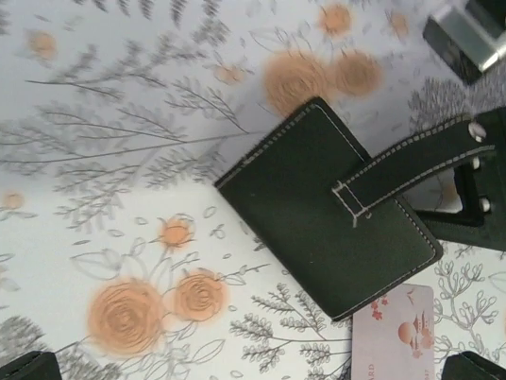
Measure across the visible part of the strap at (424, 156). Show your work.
True size ≈ 7.0 cm
Edge pixels: (341, 201), (481, 127)
Size in pixels = √((481 - 341)² + (201 - 127)²) = 158 px
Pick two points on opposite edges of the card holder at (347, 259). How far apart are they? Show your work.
True size ≈ 10.1 cm
Edge pixels: (265, 139), (391, 287)
Size in pixels = √((391 - 265)² + (287 - 139)²) = 194 px
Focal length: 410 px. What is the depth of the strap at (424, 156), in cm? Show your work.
Depth = focal length × true size / size in pixels = 410 × 7.0 / 158 = 18.2 cm
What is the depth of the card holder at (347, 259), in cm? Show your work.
Depth = focal length × true size / size in pixels = 410 × 10.1 / 194 = 21.3 cm
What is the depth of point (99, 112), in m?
0.234
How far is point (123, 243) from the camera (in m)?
0.229
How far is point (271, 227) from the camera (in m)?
0.221
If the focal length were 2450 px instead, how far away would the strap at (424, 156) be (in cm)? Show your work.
Depth = focal length × true size / size in pixels = 2450 × 7.0 / 158 = 108.5 cm
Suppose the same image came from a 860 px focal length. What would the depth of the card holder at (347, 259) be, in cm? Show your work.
Depth = focal length × true size / size in pixels = 860 × 10.1 / 194 = 44.8 cm
